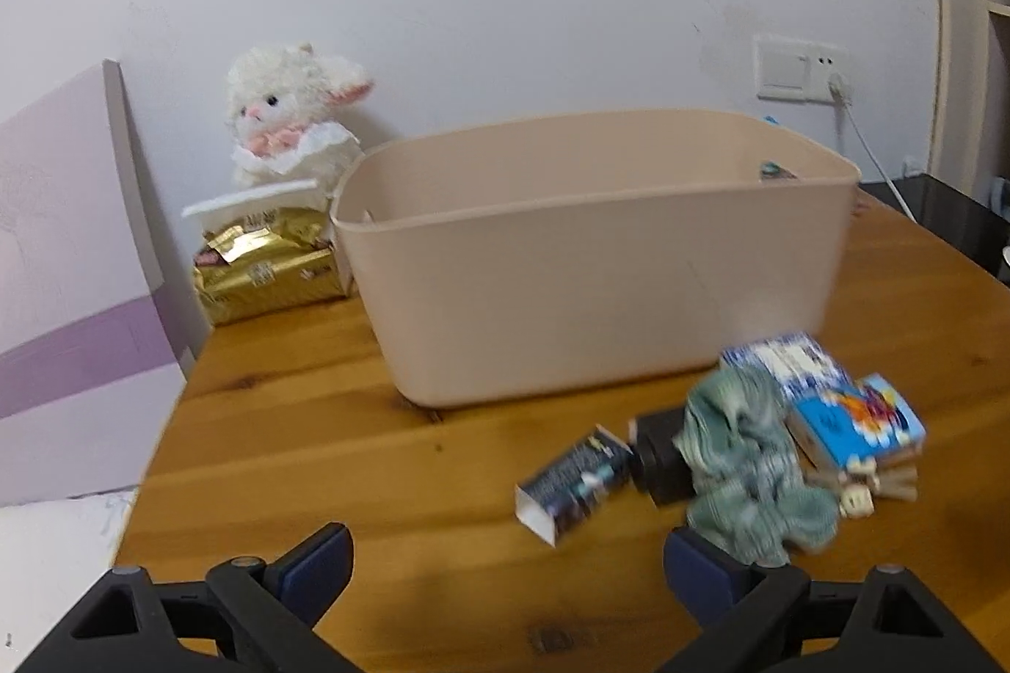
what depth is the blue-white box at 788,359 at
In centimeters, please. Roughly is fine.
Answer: Somewhere near 28 cm.
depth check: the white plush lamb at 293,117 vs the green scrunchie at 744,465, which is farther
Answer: It's the white plush lamb.
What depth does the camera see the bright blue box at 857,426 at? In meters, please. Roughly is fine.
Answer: Maybe 0.23 m.
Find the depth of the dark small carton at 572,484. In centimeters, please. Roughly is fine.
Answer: The dark small carton at 572,484 sits about 23 cm away.
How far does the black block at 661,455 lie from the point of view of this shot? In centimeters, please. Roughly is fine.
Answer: The camera is 23 cm from the black block at 661,455.
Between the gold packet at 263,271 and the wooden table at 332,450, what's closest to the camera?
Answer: The wooden table is closer.
